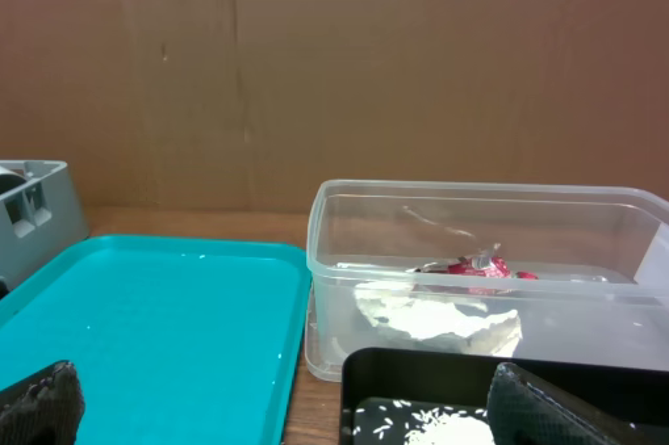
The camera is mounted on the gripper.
Sideways distance, fingertips to the black tray near (656, 399)?
1) 0.247 m left 2) 0.247 m right
-> 2) 0.247 m right
Robot, how far forward along the tool axis is the black tray near (656, 399) from your fingertips?
1) 0.092 m 2) 0.138 m
-> 2) 0.138 m
how far is the black tray near (656, 399) off the gripper line vertically in the hand cam
1) 0.148 m up 2) 0.148 m down
-> 2) 0.148 m down
